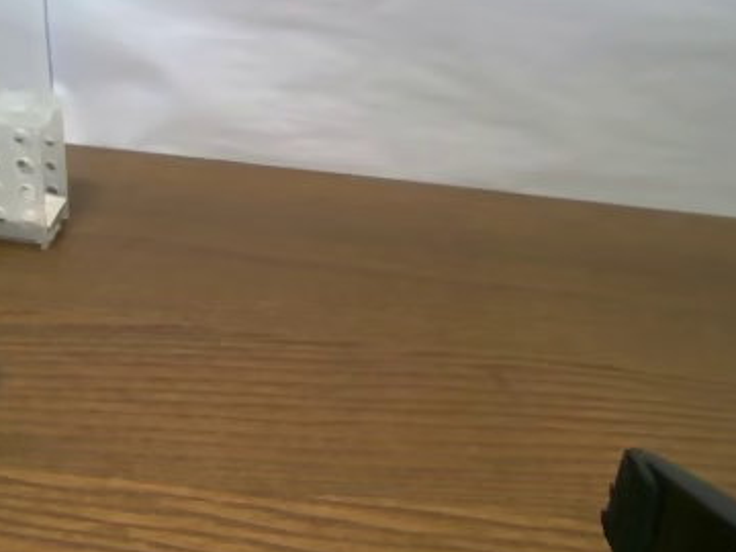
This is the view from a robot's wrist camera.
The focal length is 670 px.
Which has the lower depth value, point (x=732, y=170) or point (x=287, y=385)?
Closer: point (x=287, y=385)
Determine whether point (x=698, y=76) is located at a distance greater than 80 cm from the camera. Return a boolean.
False
Order point (x=256, y=152) and point (x=352, y=508) by distance to the camera: which is closest?
Point (x=352, y=508) is closer to the camera.
What distance separates point (x=193, y=383) from the camera?
About 36.0 cm.
Give the depth of point (x=524, y=152) relative to the camera.
It's about 65.0 cm away.
